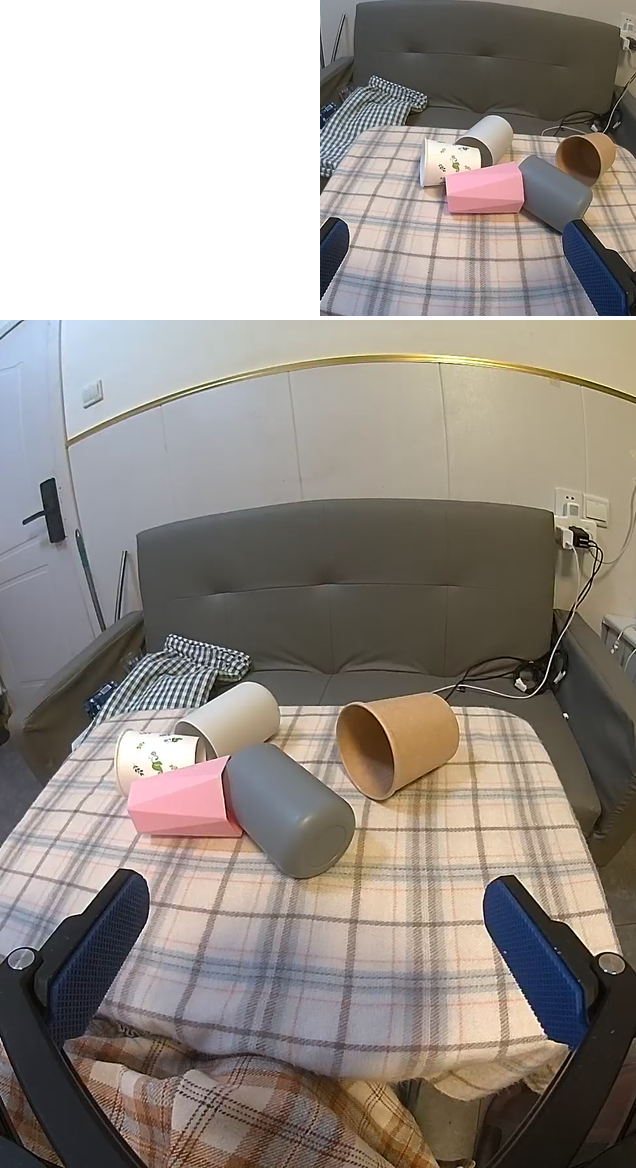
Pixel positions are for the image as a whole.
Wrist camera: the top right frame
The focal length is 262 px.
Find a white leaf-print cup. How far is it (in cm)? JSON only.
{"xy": [450, 162], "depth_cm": 35.5}
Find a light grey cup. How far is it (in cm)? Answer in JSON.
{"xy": [488, 137], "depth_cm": 39.1}
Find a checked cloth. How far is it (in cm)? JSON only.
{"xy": [367, 119], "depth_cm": 84.9}
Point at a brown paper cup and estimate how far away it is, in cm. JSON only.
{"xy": [586, 156], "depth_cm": 44.6}
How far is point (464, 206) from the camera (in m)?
0.320
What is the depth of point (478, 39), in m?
0.970
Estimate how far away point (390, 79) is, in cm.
106.8
